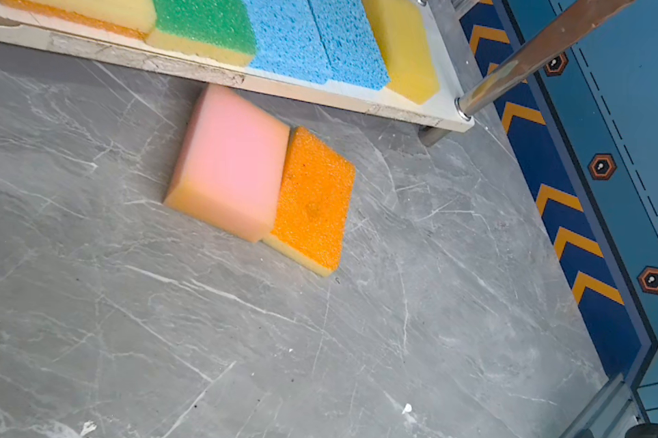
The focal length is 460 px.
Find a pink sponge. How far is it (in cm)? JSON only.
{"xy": [226, 182], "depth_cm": 32.7}
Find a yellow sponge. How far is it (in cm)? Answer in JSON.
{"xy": [394, 17], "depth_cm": 46.7}
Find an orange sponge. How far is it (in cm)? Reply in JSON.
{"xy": [308, 233], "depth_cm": 37.9}
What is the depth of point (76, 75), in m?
0.311
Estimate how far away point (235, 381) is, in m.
0.314
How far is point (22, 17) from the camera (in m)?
0.232
